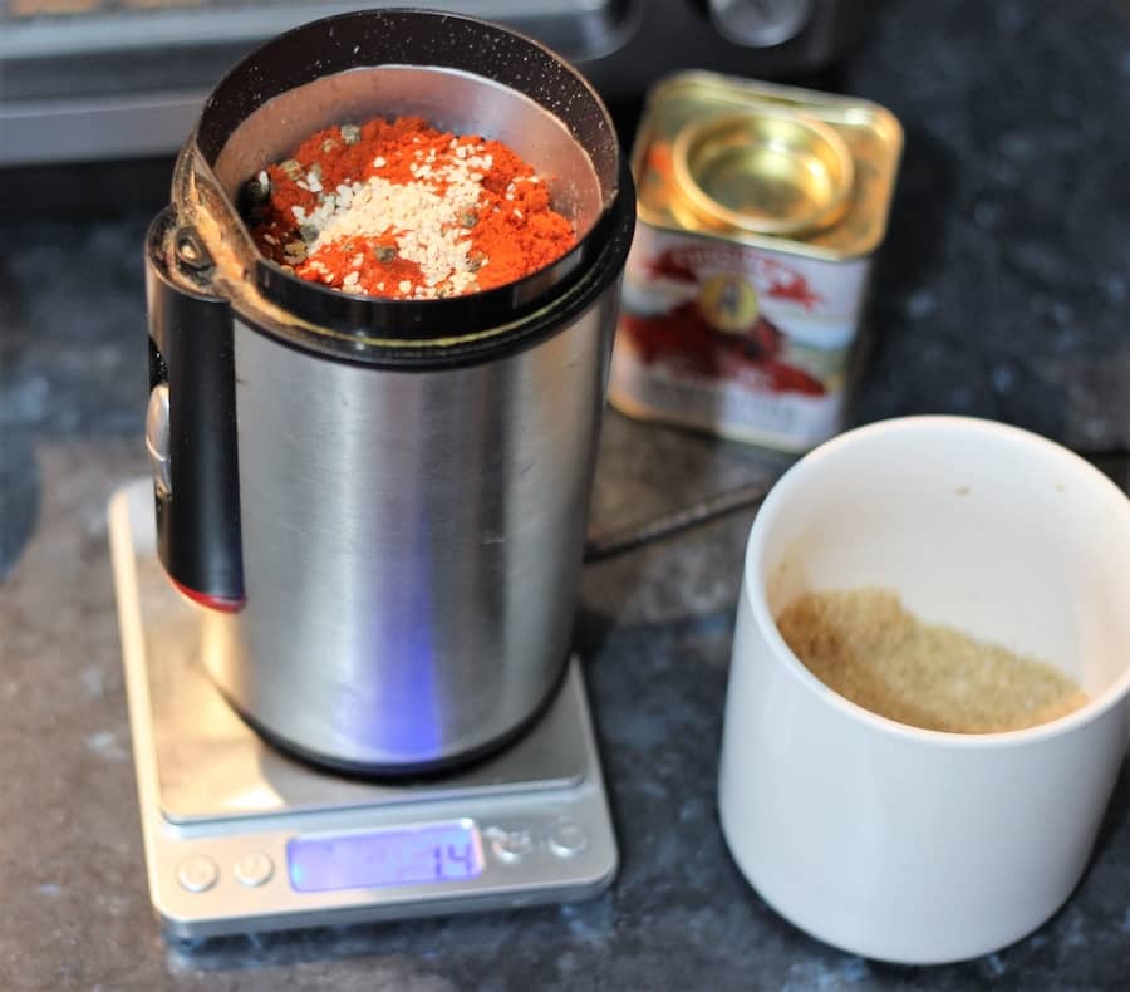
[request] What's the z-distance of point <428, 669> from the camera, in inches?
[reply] 23.9 inches.
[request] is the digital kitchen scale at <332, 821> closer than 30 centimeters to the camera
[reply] No.
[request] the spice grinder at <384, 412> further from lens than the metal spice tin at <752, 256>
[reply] No.
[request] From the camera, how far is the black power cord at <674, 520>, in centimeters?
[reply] 69.1 centimeters.
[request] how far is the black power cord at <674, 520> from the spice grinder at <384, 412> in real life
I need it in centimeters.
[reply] 16.1 centimeters.
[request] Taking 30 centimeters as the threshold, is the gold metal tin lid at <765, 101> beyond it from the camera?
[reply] Yes.
